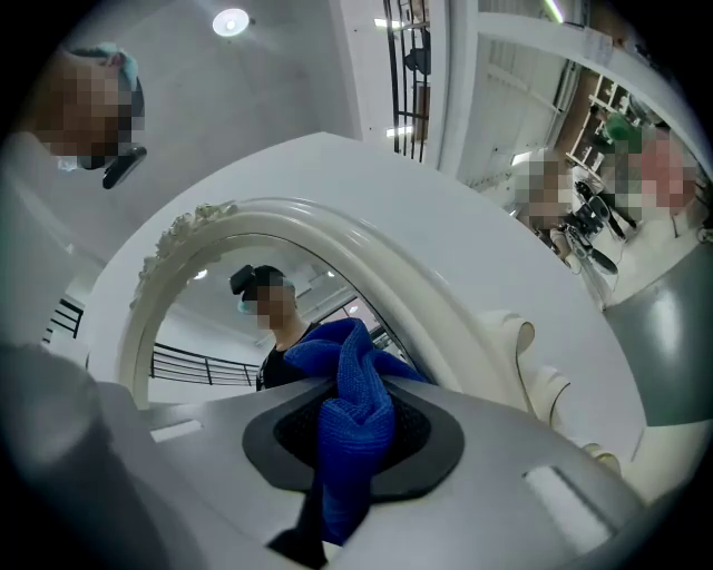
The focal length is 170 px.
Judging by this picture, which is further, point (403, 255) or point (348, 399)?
point (403, 255)

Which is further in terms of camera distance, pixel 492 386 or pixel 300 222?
pixel 300 222

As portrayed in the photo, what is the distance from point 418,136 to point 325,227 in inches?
127.91

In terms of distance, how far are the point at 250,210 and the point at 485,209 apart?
0.336m

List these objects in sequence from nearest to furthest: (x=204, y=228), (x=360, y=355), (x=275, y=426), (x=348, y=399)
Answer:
(x=275, y=426)
(x=348, y=399)
(x=360, y=355)
(x=204, y=228)

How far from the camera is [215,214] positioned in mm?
215

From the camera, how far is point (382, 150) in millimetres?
357

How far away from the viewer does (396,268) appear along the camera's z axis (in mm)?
124

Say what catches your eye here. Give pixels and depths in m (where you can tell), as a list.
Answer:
- blue cloth [353, 429]: 0.056 m
- mirror [223, 323]

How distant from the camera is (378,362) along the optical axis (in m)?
0.100

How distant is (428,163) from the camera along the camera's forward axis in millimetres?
2015

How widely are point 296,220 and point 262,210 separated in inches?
2.72

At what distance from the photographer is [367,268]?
13.2cm

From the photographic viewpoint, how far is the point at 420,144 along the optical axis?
2.155 metres

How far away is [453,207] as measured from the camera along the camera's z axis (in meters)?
0.201

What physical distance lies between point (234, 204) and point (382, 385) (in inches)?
11.87

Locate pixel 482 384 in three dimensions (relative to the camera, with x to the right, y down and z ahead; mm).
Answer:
(82, 63, 84)

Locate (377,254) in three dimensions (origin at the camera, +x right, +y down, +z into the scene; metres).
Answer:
(0.017, -0.027, 0.132)
